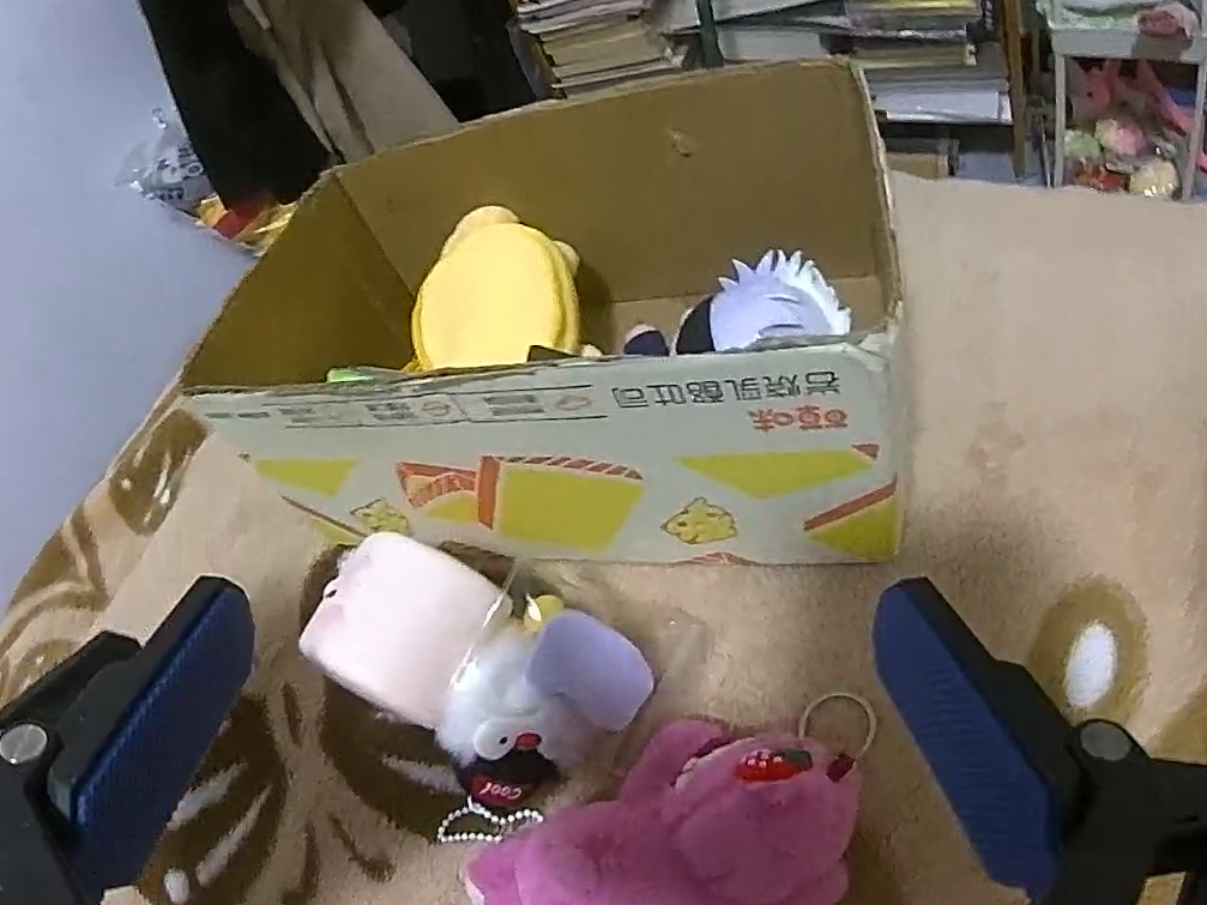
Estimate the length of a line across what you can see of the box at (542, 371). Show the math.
Physical size ≈ 17.9 cm
Endpoints: (533, 106), (549, 557)
Size in the image = √((549 - 533)² + (557 - 106)²) = 451 px
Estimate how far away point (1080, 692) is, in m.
0.172
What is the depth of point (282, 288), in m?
0.305
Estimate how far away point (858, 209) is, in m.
0.281
